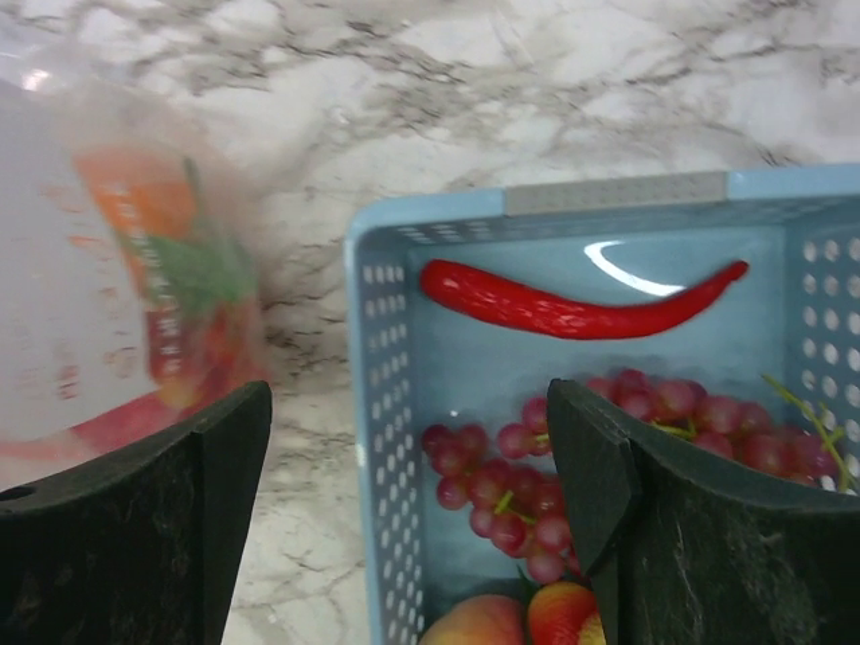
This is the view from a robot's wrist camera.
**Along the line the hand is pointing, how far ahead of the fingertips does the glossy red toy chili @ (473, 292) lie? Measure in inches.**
3.9 inches

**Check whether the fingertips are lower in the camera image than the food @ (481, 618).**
no

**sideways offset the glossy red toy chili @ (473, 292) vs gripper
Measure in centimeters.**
right by 2.9 centimeters

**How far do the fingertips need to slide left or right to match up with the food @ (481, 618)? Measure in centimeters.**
right by 3.1 centimeters

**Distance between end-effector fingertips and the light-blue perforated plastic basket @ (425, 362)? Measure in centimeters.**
14.6 centimeters

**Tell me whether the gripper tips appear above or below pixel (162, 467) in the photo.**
above

